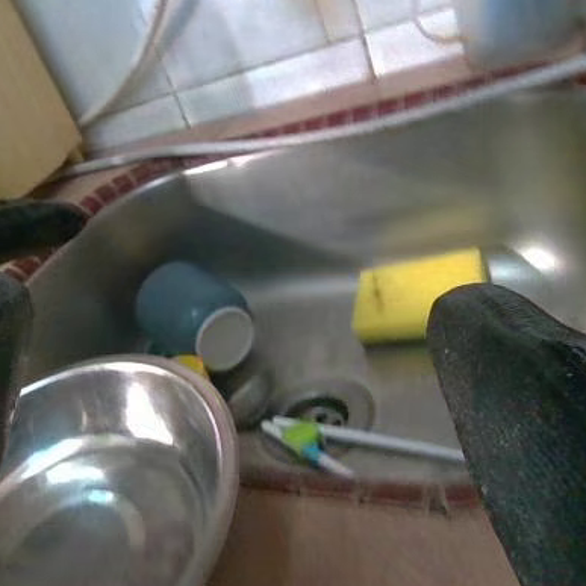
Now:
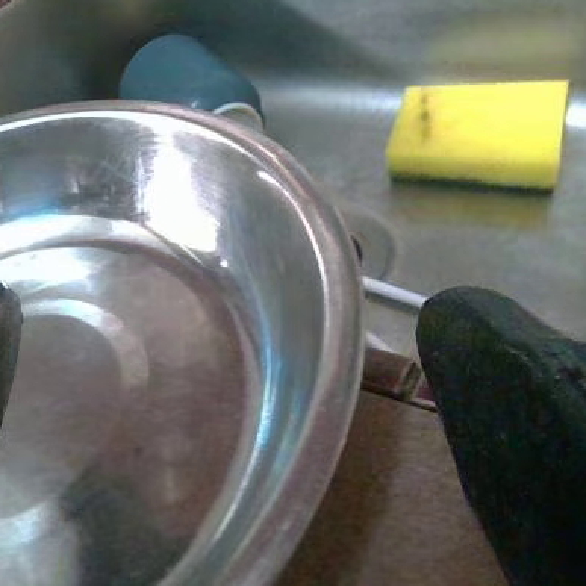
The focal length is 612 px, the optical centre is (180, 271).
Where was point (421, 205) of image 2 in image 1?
[391, 363]
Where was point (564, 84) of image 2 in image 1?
[476, 250]
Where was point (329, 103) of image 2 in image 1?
[306, 293]
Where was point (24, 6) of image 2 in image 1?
[55, 264]
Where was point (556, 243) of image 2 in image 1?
hidden
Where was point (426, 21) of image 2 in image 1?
[360, 222]
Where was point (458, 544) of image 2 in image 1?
[314, 563]
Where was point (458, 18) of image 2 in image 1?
[382, 216]
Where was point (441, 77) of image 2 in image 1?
[386, 260]
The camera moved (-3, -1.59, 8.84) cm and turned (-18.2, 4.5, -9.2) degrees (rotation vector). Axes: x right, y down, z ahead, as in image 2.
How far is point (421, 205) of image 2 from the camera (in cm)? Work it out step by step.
In image 1: (391, 363)
Lens distortion: small
With the camera's turn undone = (391, 363) rotated by (18.2, -4.5, 9.2) degrees = (336, 196)
Shift in x = 336 - 421 = -85 px
Pixels from centre = 336 - 180 = 156 px
Depth = (focal length * move right - pixels from centre * move ahead) / shift = (612 * (-3) - 156 * 8.84) / (-85) = (-1836 - 1379.04) / (-85) = -3215.04 / (-85) = 37.8 cm
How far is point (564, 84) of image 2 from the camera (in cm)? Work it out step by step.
In image 1: (476, 250)
Lens distortion: small
With the camera's turn undone = (476, 250) rotated by (18.2, -4.5, 9.2) degrees = (447, 98)
Shift in x = 447 - 564 = -117 px
Pixels from centre = 447 - 180 = 267 px
Depth = (focal length * move right - pixels from centre * move ahead) / shift = (612 * (-3) - 267 * 8.84) / (-117) = (-1836 - 2360.28) / (-117) = -4196.28 / (-117) = 35.9 cm
